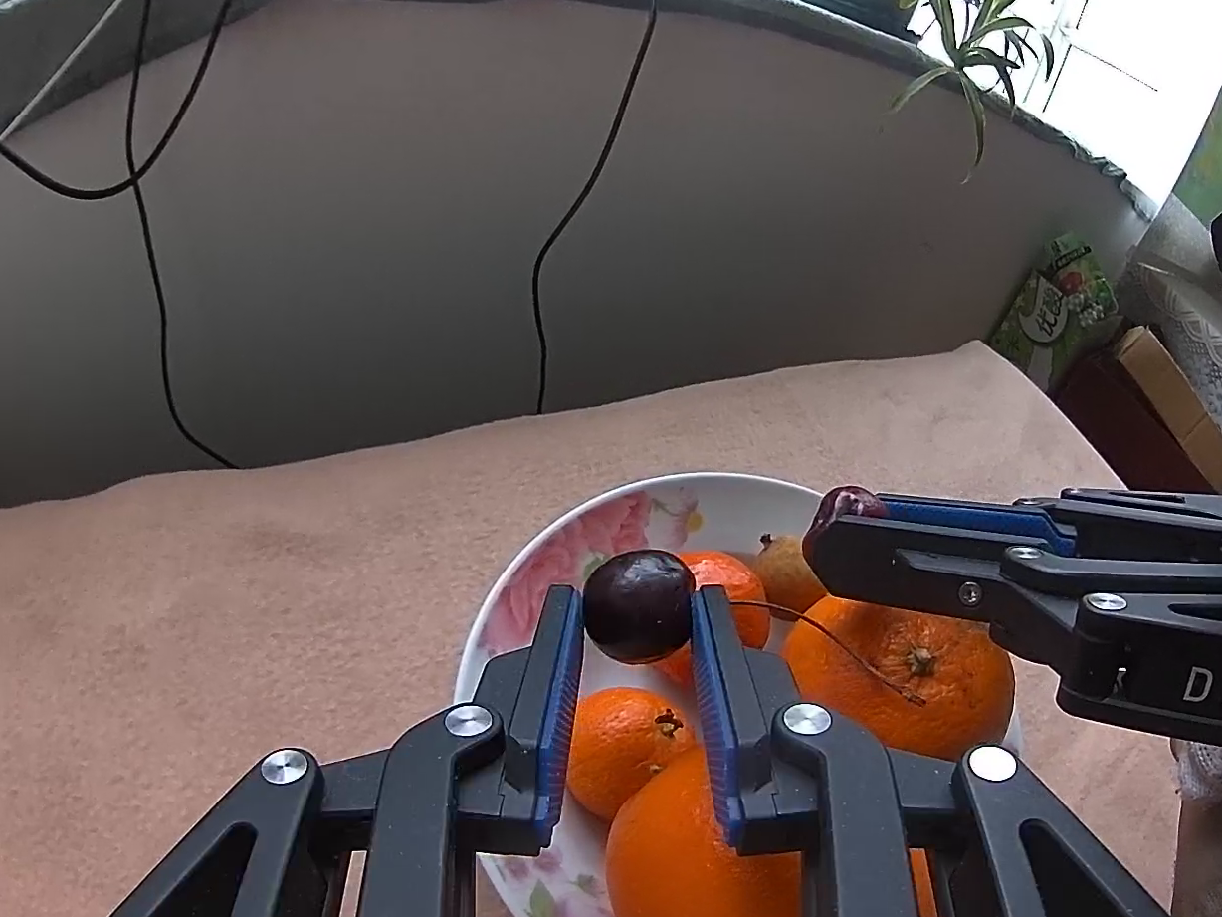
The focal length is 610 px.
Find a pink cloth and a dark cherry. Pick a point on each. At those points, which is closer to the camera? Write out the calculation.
Pink cloth: at (192, 600), depth ≈ 16.0 cm
Dark cherry: at (635, 595), depth ≈ 11.7 cm
Compare the depths: 11.7 < 16.0
Closer: dark cherry
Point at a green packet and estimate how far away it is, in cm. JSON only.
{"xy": [1060, 317], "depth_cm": 66.1}
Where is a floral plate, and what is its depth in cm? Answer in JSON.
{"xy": [557, 897], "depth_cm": 11.3}
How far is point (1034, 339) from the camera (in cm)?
70.5
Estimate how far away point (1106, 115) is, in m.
1.284
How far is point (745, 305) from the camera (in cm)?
47.5
